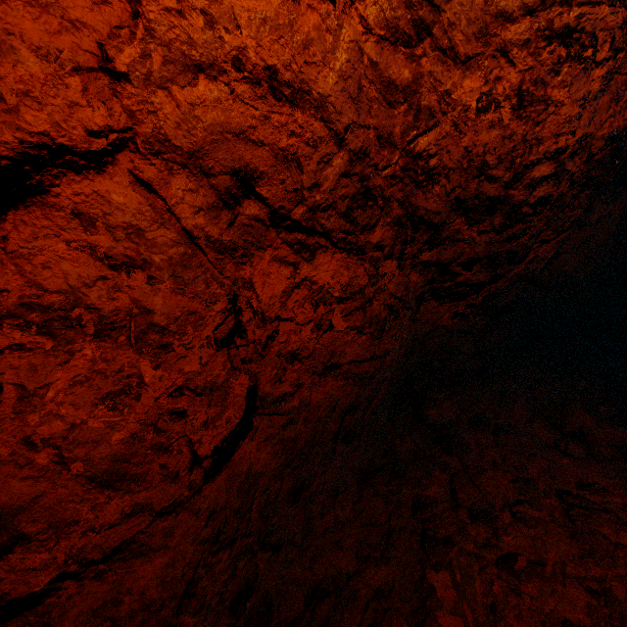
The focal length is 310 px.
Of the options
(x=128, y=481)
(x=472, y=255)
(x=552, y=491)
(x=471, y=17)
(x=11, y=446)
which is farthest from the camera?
(x=472, y=255)

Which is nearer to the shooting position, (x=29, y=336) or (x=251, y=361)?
(x=29, y=336)

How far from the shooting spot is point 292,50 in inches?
45.3

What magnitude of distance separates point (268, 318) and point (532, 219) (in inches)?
75.3

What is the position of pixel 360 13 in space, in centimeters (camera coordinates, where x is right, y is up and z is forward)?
(19, 121, 127)

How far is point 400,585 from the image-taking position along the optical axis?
1.47 meters

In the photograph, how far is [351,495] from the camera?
1941 millimetres

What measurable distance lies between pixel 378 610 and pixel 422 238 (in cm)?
194

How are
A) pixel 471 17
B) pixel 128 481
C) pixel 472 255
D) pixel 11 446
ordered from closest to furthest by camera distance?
pixel 11 446
pixel 128 481
pixel 471 17
pixel 472 255

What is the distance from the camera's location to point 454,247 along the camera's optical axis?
2150 mm

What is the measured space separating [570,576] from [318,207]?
6.74ft

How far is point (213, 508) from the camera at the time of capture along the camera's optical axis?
124 cm

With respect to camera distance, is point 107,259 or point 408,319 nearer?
point 107,259

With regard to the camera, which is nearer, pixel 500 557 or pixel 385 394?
pixel 500 557

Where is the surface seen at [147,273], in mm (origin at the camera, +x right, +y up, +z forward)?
(-574, 137, 1083)

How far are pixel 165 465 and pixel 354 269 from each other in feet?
4.12

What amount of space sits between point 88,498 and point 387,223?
5.80ft

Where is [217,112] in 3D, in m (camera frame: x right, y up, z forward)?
(-0.34, 0.71, 1.10)

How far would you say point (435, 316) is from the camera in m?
2.47

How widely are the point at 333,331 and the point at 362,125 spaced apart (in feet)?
3.38

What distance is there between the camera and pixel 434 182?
179 cm

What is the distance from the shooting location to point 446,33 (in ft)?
4.85

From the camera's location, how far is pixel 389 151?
1.60m
